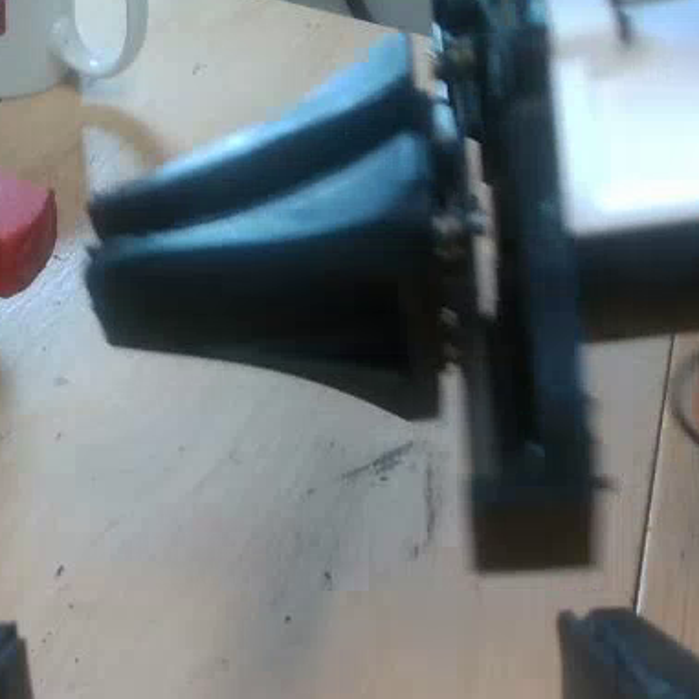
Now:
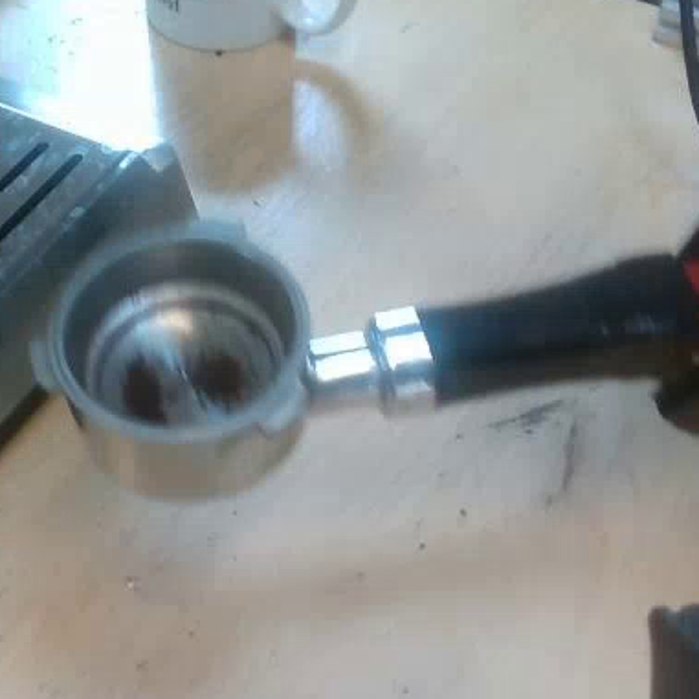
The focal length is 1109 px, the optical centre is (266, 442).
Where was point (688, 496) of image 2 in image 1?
hidden
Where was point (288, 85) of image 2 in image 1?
[77, 132]
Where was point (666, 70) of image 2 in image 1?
hidden
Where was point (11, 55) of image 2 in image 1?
out of view
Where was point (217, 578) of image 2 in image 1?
[57, 688]
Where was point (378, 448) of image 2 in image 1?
[225, 514]
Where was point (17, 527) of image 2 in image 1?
out of view
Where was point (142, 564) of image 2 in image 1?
out of view
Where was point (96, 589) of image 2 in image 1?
out of view
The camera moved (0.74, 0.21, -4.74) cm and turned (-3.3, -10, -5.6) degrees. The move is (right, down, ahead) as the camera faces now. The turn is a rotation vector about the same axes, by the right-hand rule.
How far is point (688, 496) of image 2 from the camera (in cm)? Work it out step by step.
In image 1: hidden, so can't triangulate
Depth ≈ 40.6 cm
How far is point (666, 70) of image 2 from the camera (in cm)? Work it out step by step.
In image 1: hidden, so can't triangulate
Depth ≈ 57.2 cm
